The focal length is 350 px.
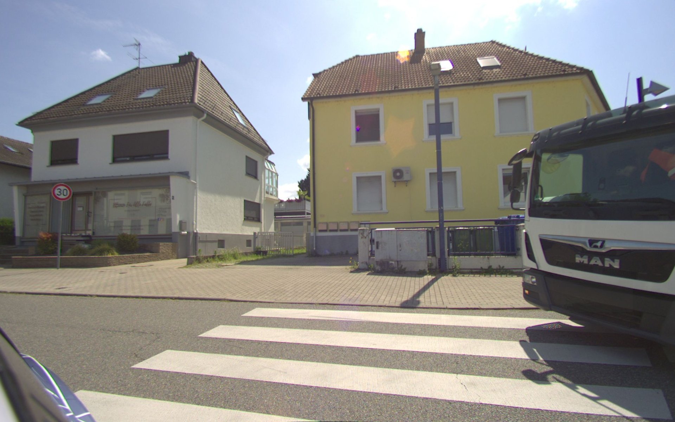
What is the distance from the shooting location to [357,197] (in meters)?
15.9

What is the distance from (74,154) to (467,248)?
816 inches

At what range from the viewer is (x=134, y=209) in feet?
57.1

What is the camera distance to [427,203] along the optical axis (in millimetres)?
15167

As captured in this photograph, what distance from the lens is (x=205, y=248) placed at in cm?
1835

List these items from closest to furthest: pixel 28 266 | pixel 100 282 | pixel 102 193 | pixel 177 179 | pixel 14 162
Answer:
pixel 100 282 < pixel 28 266 < pixel 177 179 < pixel 102 193 < pixel 14 162

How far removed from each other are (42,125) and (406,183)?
19881 millimetres

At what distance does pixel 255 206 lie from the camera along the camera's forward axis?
25.0m

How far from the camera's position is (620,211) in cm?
371

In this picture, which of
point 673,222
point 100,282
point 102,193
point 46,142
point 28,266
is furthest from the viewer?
point 46,142

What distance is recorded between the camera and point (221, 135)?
20570mm

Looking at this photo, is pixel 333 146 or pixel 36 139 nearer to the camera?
pixel 333 146

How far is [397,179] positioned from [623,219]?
11.4 meters

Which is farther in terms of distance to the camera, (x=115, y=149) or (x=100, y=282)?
(x=115, y=149)

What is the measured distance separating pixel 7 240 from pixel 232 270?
2047 cm

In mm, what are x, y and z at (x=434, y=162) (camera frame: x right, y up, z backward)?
(4443, 1991, -15271)

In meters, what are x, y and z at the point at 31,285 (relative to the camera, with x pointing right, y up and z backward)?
(-7.82, -1.90, -9.12)

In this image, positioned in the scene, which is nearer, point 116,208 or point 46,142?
point 116,208

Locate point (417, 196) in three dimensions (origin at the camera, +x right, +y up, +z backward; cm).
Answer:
(373, 59, -1528)

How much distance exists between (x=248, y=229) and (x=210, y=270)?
13185 mm

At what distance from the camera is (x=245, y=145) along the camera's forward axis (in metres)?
23.2

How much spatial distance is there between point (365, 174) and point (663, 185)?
38.5 feet

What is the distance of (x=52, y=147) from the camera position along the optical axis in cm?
1961
